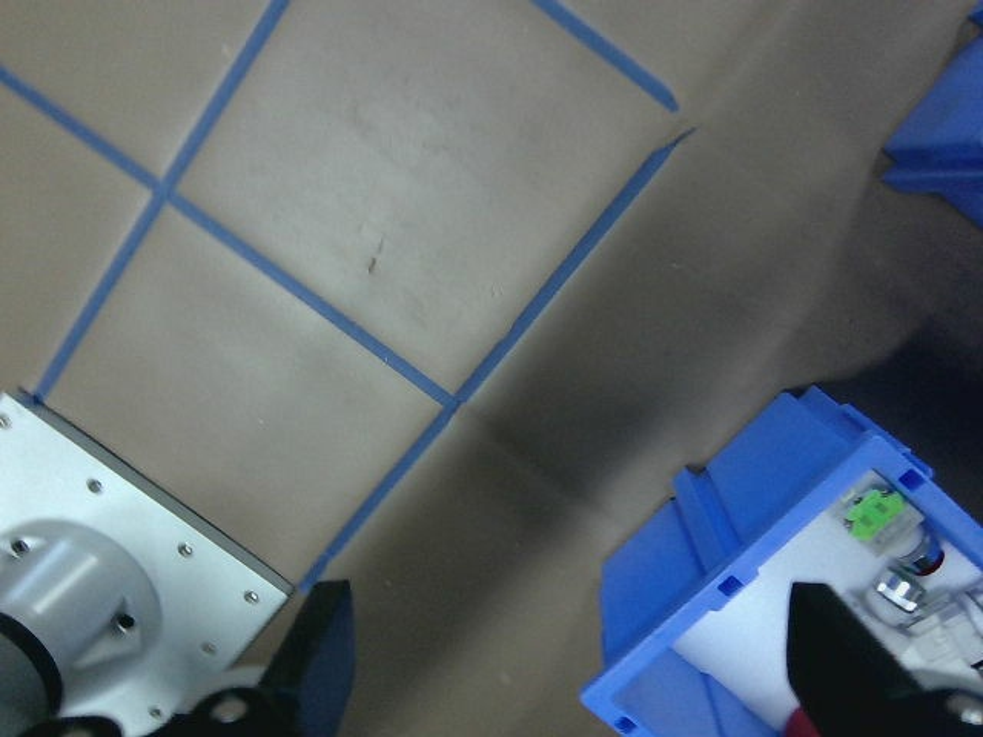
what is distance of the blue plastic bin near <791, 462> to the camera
The blue plastic bin near <791, 462> lies at roughly 39.1 cm from the camera.
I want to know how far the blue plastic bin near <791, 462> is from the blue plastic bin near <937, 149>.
The blue plastic bin near <791, 462> and the blue plastic bin near <937, 149> are 17.5 cm apart.
